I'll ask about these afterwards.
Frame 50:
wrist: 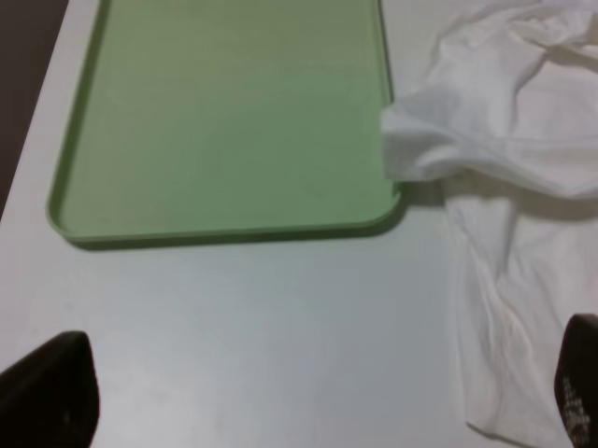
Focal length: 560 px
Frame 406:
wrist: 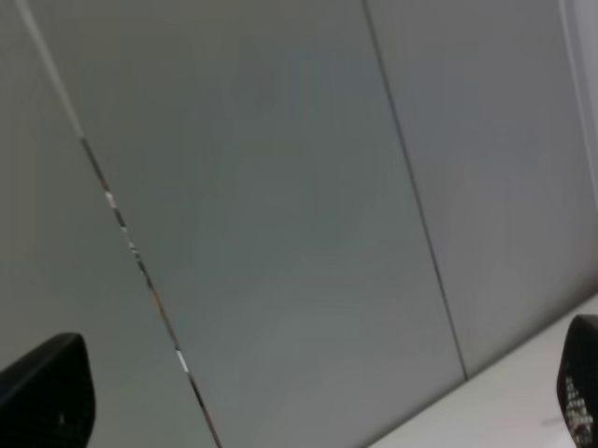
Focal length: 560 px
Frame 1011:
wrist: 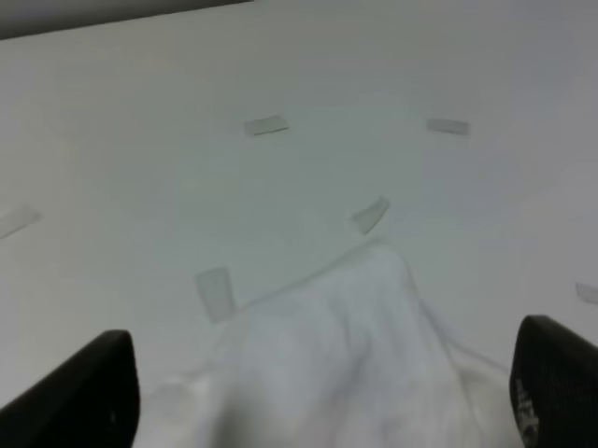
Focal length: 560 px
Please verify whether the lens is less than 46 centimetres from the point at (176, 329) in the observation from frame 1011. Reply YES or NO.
YES.

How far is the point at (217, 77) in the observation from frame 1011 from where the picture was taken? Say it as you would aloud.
Forty-five centimetres.

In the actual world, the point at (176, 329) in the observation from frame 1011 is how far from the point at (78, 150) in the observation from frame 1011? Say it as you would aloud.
Fifteen centimetres.

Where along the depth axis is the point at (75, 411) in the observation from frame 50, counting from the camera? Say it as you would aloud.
Eleven centimetres.

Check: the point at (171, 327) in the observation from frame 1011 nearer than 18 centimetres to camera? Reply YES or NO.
NO.

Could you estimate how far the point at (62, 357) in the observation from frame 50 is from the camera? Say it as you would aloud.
Eleven centimetres.

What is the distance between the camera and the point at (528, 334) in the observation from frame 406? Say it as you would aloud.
Seventy-five centimetres.

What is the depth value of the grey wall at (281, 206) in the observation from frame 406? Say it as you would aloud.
Fifty-five centimetres.

